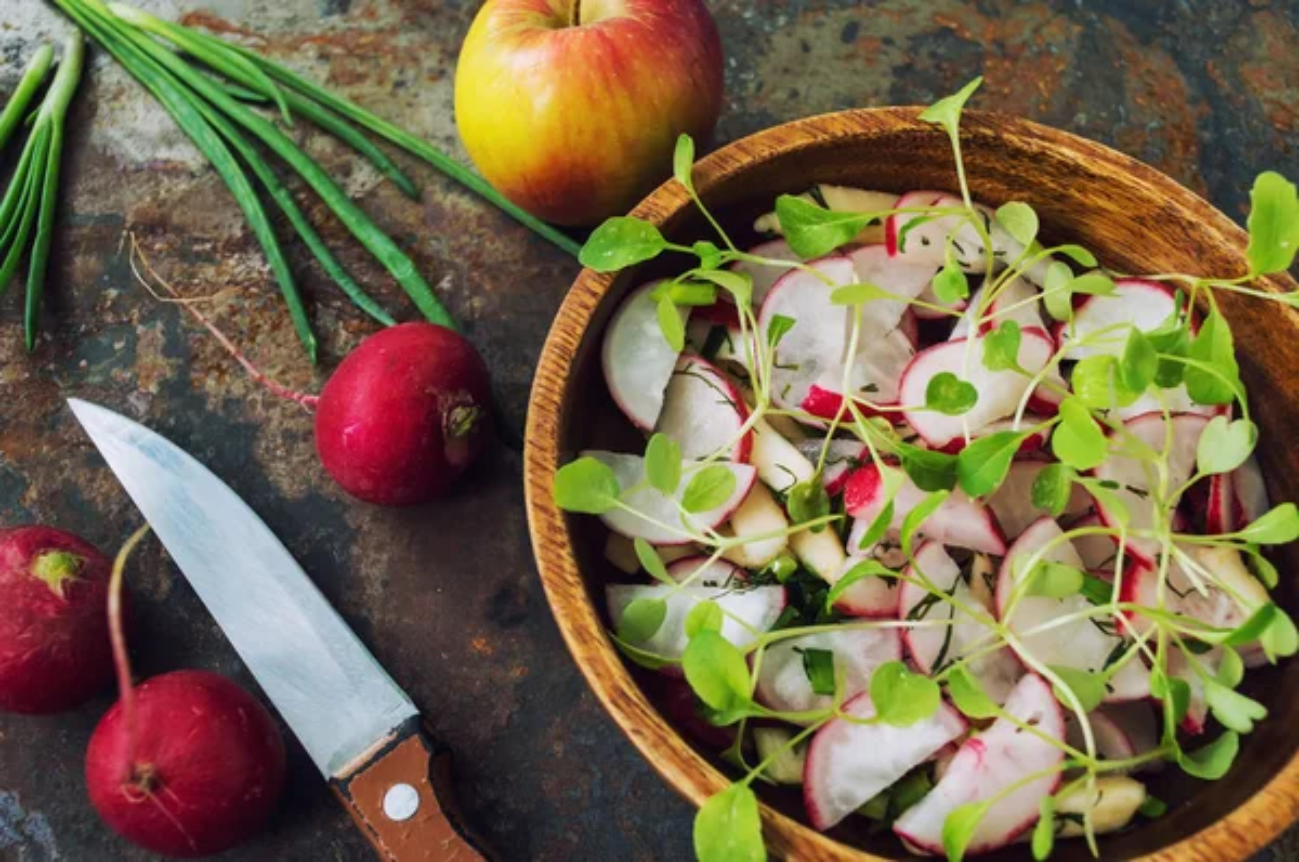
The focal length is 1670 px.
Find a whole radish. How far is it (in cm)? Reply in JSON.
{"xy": [403, 414], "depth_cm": 39.9}
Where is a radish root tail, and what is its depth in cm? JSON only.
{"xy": [211, 325], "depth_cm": 44.8}
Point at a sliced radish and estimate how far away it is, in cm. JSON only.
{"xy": [685, 598], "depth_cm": 35.6}
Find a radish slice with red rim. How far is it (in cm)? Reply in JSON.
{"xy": [996, 776], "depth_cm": 32.9}
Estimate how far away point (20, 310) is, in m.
0.452
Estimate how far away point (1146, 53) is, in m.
0.468
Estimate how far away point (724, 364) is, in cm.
37.8
